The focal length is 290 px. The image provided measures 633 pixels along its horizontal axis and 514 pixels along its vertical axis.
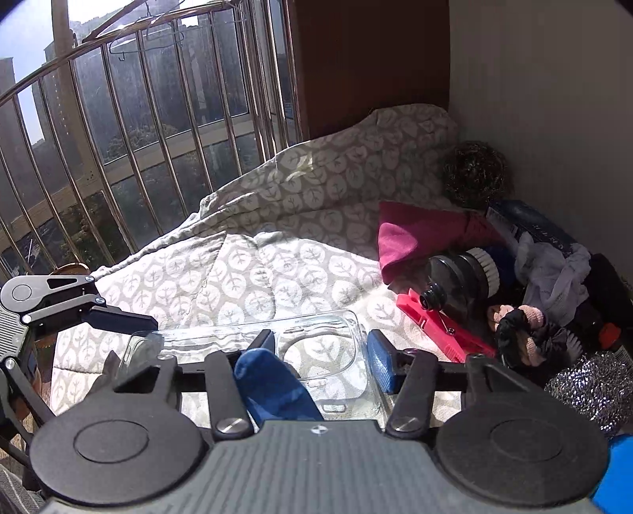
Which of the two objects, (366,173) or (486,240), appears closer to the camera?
(486,240)

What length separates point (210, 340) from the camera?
0.574ft

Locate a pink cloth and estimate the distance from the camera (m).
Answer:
(415,233), 0.184 m

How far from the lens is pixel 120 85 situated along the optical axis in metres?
0.750

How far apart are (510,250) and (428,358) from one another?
0.122 metres

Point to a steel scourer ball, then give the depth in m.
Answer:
[474, 174], 0.253 m

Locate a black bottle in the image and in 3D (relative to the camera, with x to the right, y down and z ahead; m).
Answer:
[459, 277], at (0.072, 0.005, 0.143)

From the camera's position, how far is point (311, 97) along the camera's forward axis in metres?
0.215

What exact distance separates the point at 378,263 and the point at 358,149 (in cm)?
11.0

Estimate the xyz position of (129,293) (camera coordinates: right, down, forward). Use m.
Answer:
(-0.163, 0.022, 0.212)

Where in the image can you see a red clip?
[443,324]

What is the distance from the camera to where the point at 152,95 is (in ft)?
2.776

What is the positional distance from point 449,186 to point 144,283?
11.94 inches

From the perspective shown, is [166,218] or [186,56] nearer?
[186,56]

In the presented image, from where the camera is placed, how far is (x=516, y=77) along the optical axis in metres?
0.190

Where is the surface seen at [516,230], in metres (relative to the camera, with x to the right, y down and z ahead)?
(0.159, -0.031, 0.202)

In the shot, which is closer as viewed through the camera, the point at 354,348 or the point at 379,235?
the point at 354,348

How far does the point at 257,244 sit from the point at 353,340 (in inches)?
5.04

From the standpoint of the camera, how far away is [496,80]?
0.211m

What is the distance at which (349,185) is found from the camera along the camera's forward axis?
0.863 feet

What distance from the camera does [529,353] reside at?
0.111 metres

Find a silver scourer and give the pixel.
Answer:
(590, 391)
